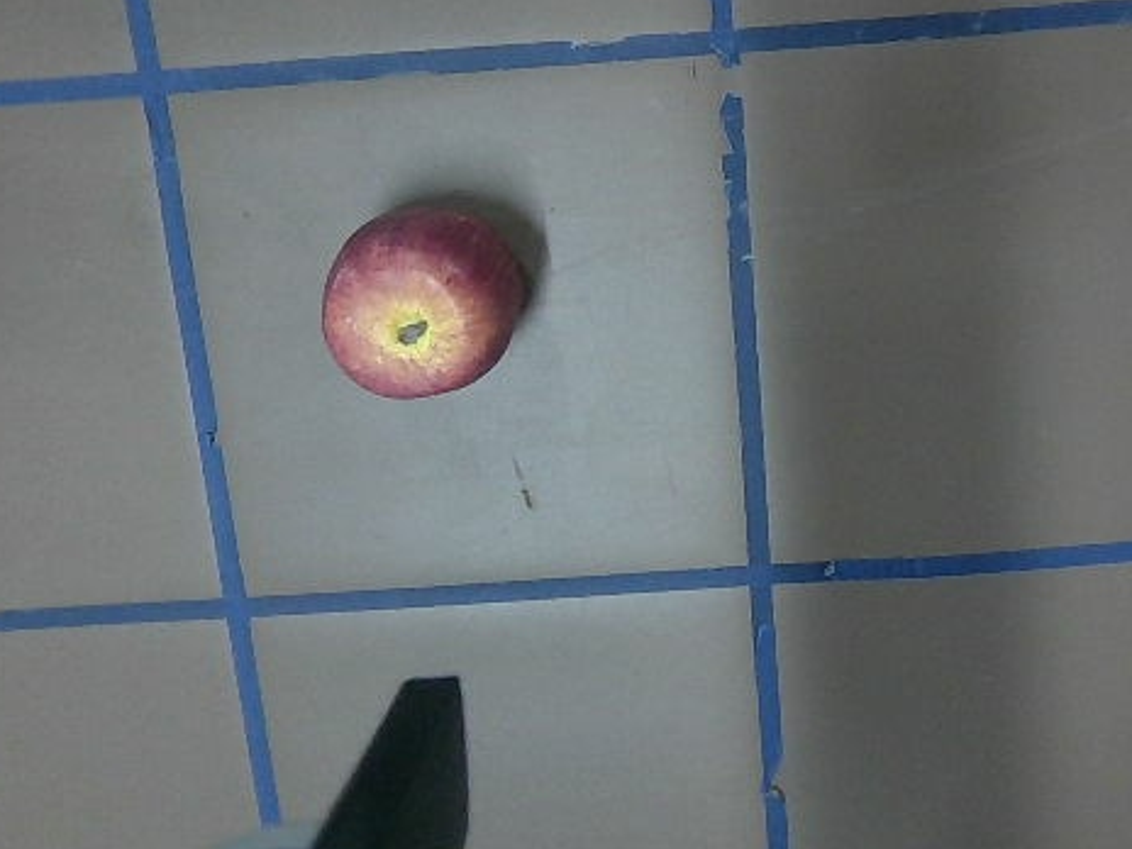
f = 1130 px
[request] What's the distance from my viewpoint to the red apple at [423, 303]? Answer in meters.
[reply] About 0.422 m.
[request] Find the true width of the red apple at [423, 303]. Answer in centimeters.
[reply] About 7.7 cm.
